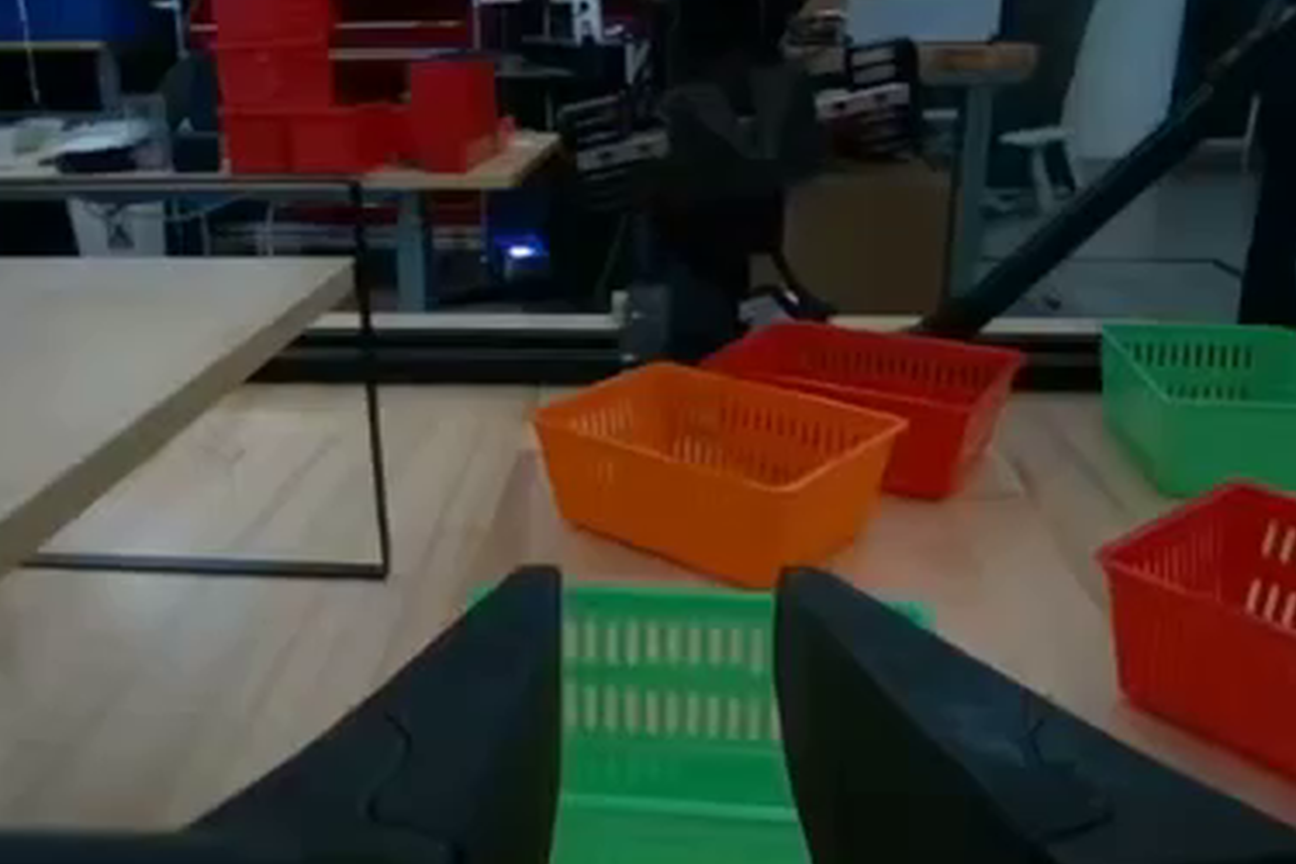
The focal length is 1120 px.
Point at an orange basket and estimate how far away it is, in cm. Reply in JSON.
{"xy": [710, 495], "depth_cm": 50.3}
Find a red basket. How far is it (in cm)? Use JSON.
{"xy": [1249, 571], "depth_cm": 47.3}
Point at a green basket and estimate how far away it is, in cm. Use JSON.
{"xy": [1235, 409], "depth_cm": 57.8}
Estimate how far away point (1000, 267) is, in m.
0.775
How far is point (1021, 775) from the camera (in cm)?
6.6
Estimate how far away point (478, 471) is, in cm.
65.5
